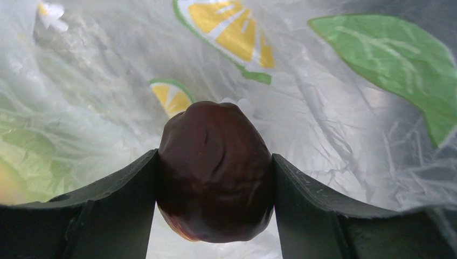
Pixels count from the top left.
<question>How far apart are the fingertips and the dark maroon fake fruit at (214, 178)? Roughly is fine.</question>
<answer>Distance from the claw tips to the dark maroon fake fruit at (214, 178) is estimated at 4 cm.</answer>
